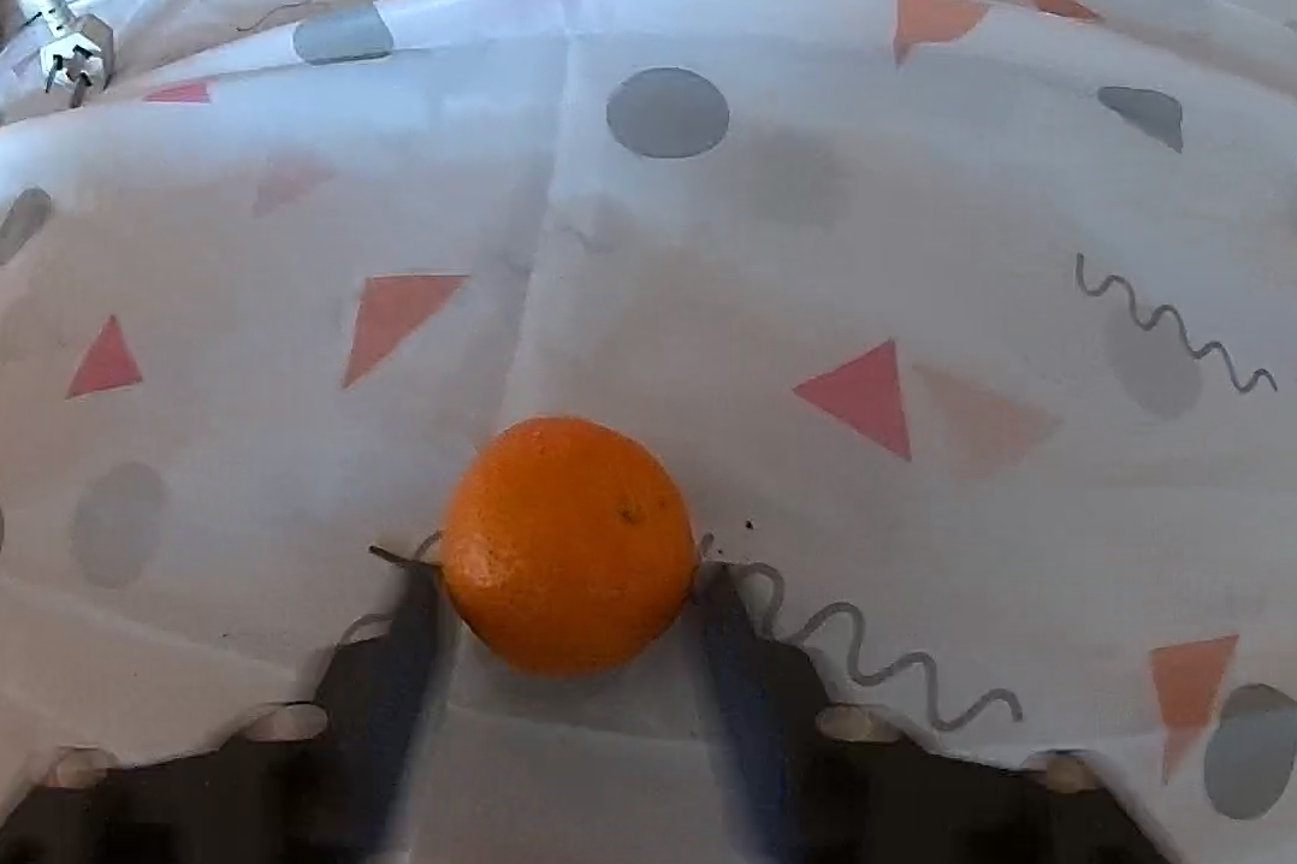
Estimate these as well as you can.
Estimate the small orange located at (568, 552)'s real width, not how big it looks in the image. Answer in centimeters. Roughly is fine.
It's about 4 centimeters across.

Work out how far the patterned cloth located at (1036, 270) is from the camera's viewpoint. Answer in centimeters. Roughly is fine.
Somewhere near 14 centimeters.

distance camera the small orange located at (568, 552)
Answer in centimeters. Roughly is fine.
The depth is 10 centimeters.

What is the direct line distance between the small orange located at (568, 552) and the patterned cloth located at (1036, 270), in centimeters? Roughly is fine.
My estimate is 13 centimeters.

